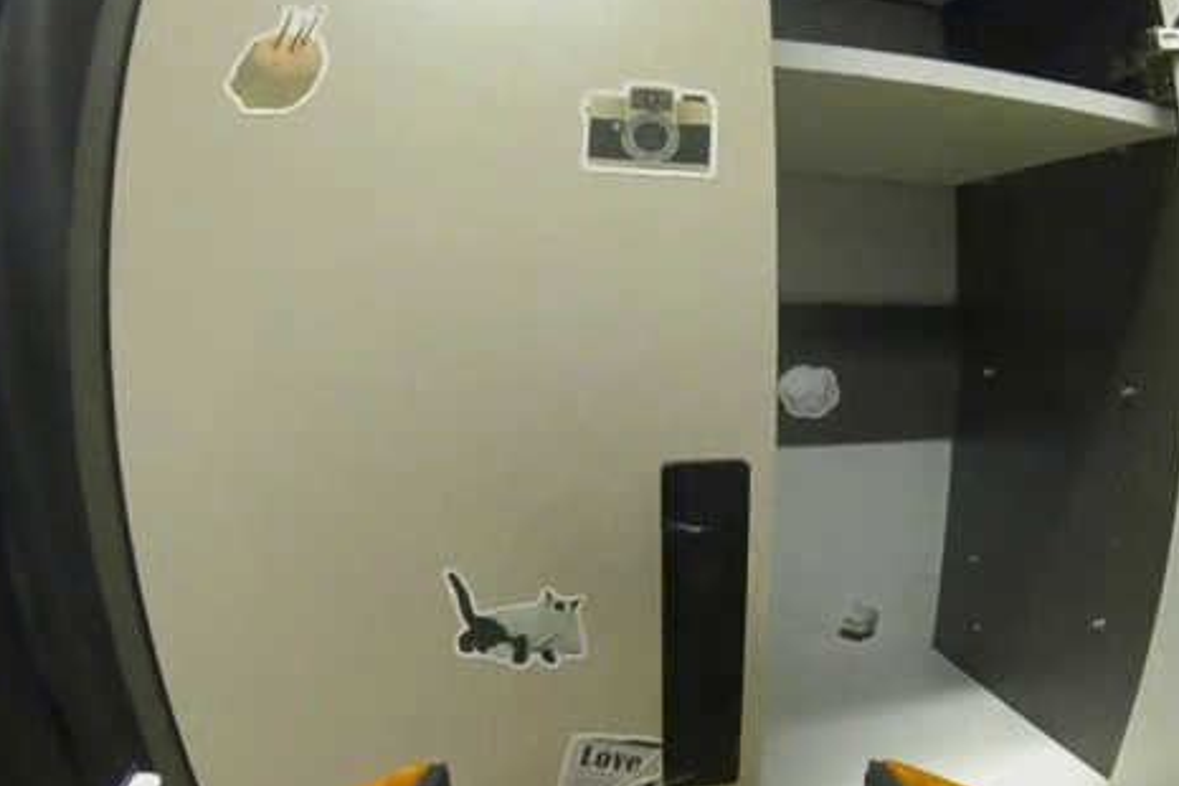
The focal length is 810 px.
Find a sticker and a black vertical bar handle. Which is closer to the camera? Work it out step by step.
Sticker: at (528, 635), depth ≈ 29.1 cm
Black vertical bar handle: at (698, 483), depth ≈ 26.4 cm
Comparison: 26.4 < 29.1
Closer: black vertical bar handle
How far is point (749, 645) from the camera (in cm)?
28.0
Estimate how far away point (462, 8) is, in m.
0.255
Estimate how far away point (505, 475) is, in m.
0.282
